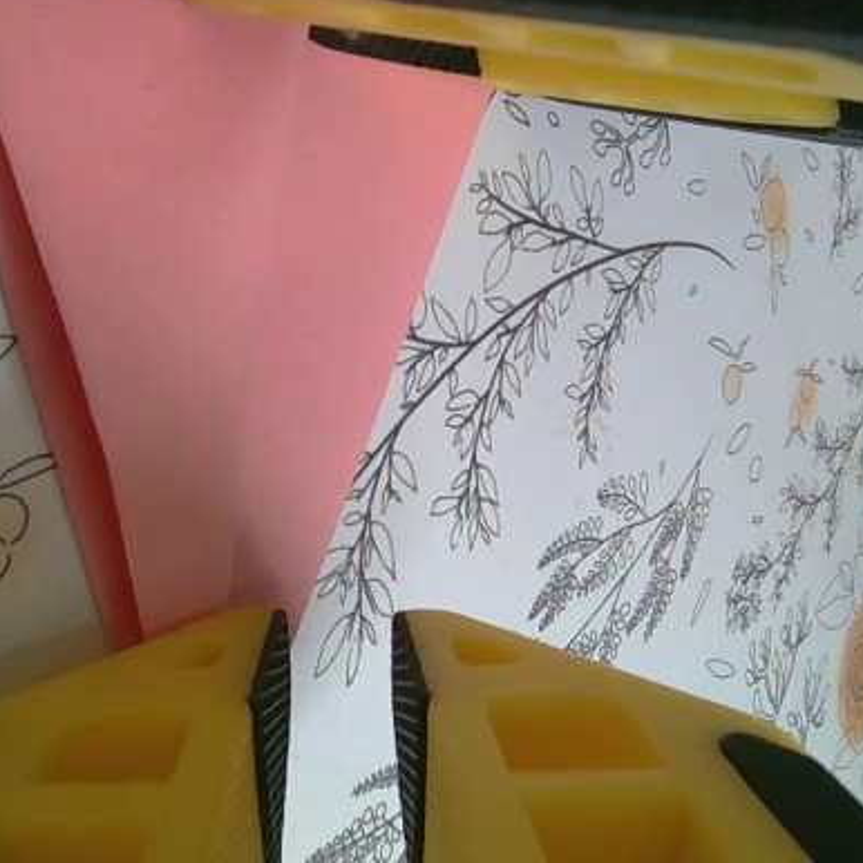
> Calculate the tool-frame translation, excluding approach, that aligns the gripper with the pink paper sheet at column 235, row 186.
left by 11 mm and up by 45 mm
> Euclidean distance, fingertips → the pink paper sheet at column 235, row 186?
51 mm
